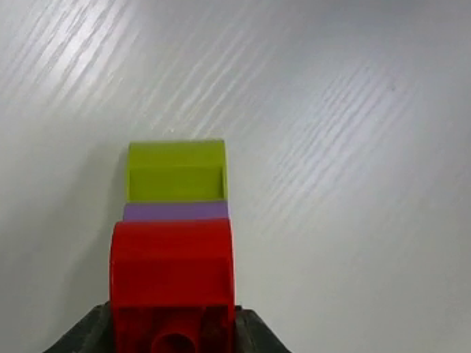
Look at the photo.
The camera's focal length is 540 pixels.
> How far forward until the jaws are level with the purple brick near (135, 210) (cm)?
3 centimeters.
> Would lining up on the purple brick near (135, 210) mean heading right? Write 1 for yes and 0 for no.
0
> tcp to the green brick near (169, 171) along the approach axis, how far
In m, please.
0.04 meters.
